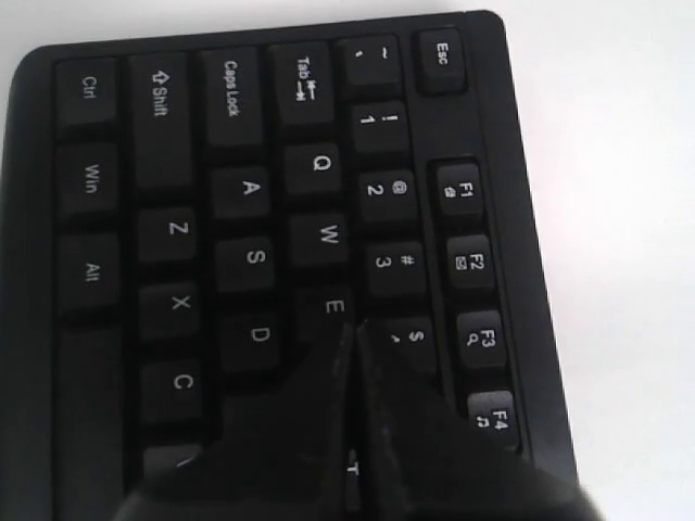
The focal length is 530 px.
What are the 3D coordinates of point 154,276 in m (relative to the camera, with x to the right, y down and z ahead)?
(-0.048, 0.009, 0.135)

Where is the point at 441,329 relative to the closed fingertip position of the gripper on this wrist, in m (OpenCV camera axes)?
(0.022, -0.011, 0.015)

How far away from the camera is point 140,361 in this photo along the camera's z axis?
0.131 meters

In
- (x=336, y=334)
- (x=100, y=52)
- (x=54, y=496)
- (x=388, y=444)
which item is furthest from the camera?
(x=100, y=52)

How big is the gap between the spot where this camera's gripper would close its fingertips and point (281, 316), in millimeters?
27

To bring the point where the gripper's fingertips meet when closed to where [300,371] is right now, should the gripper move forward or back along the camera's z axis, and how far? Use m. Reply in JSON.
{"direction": "back", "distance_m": 0.029}

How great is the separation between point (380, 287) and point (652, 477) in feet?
0.297

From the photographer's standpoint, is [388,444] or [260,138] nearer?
[388,444]

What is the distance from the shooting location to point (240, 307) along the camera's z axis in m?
0.134

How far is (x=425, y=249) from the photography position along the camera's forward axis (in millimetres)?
139

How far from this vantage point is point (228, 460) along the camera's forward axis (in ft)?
0.203

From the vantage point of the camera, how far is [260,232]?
138mm

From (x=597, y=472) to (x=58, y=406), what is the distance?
0.140 metres

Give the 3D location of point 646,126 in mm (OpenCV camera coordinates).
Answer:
(89, -34, 161)

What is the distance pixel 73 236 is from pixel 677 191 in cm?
16.8

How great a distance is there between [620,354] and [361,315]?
75 mm

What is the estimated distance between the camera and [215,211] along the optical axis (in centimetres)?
13.7

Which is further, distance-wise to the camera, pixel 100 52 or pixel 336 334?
pixel 100 52

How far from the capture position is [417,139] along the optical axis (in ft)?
0.472

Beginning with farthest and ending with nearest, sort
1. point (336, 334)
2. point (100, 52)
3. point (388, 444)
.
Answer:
point (100, 52)
point (336, 334)
point (388, 444)

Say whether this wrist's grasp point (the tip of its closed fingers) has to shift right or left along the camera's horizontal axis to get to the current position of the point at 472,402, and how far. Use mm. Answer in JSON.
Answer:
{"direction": "right", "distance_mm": 29}

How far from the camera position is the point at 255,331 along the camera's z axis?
132 mm

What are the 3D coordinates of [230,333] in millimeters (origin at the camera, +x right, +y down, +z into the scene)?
(-29, 23, 132)

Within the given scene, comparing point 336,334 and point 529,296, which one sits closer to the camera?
point 336,334

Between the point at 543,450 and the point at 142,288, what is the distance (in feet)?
0.348

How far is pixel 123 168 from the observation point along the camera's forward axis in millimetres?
139

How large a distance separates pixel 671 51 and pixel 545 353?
0.103 meters
